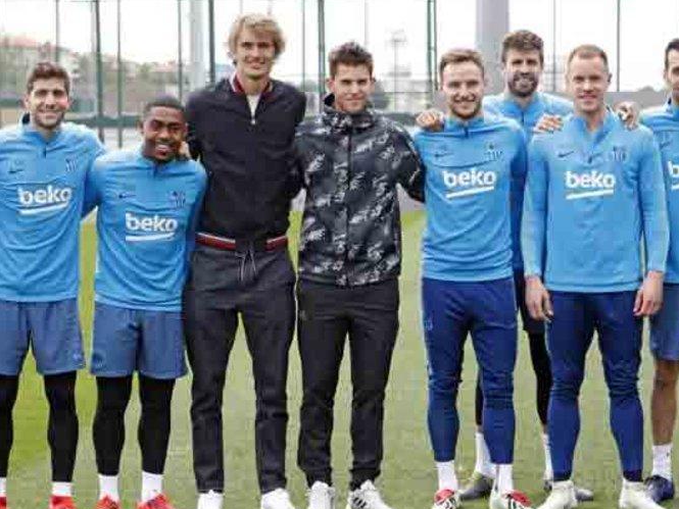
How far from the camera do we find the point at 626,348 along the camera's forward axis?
20.9 feet

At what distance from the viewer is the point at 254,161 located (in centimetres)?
631

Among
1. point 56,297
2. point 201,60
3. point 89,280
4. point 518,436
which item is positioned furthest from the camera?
point 201,60

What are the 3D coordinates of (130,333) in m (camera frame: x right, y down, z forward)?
(-0.75, 0.28, 6.28)

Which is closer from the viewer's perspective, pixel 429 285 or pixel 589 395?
pixel 429 285

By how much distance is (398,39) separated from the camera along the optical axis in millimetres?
25371

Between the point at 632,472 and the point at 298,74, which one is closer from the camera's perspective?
the point at 632,472

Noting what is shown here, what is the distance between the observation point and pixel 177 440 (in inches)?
324

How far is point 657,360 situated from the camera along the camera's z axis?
6.73 m

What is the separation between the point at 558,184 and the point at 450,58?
0.62 meters

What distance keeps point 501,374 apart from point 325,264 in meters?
0.78

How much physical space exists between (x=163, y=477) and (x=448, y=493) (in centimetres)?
135

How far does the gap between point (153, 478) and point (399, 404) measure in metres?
3.04

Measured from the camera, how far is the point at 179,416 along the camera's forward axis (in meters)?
8.94

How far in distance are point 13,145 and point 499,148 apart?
1.76 m

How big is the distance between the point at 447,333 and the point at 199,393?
94 cm

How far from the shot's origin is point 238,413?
909 cm

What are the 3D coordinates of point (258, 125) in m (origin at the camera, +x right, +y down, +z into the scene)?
(-0.29, -0.47, 6.32)

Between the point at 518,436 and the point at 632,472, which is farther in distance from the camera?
the point at 518,436

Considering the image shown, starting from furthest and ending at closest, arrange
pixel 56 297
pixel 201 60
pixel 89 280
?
pixel 201 60 > pixel 89 280 > pixel 56 297

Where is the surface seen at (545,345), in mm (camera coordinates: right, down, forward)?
(821, 362, 6929)

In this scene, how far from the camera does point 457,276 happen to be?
639cm

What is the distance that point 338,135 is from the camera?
249 inches
